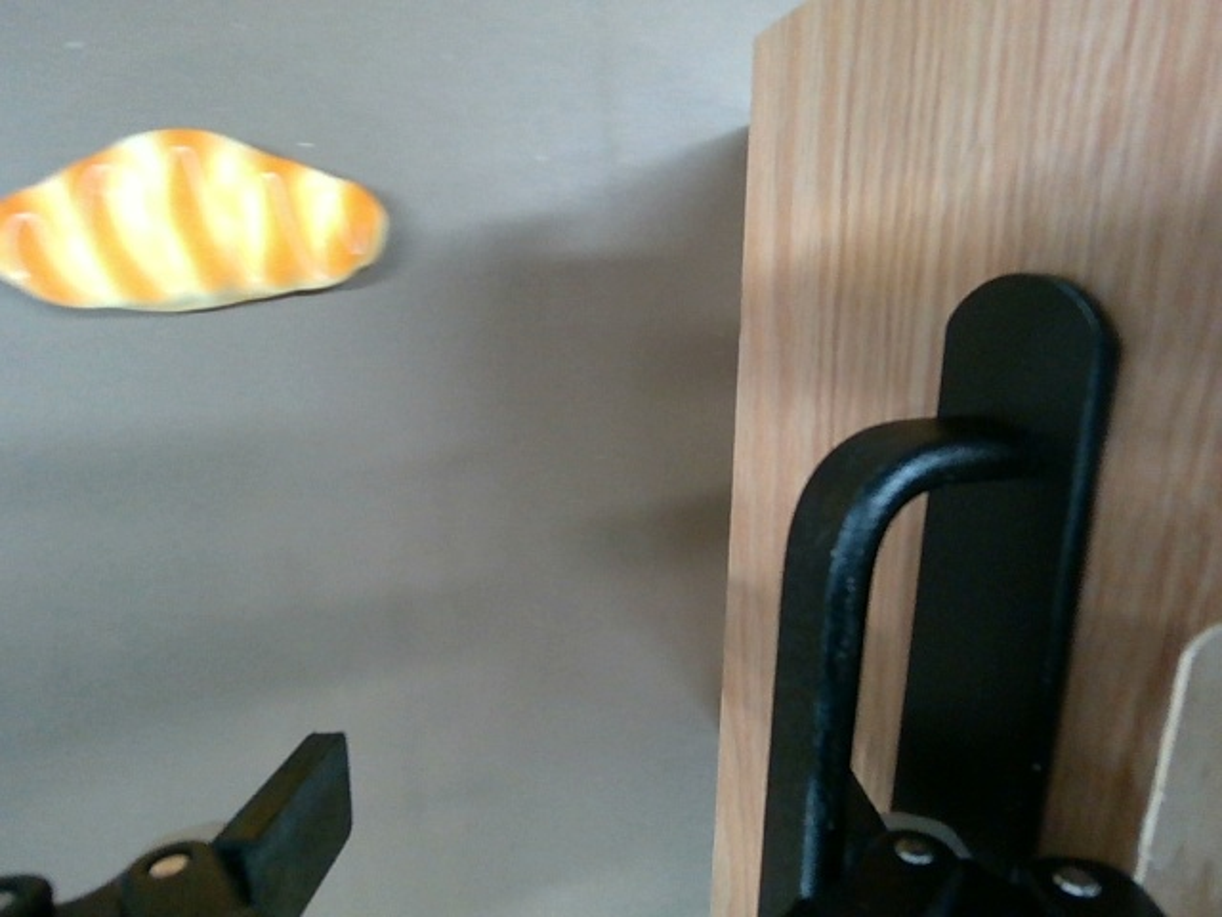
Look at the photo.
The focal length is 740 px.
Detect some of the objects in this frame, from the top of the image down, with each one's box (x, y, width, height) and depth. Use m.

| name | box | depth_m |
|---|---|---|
| wooden door | [714, 0, 508, 917] | 0.138 |
| bread loaf | [0, 130, 388, 181] | 0.259 |

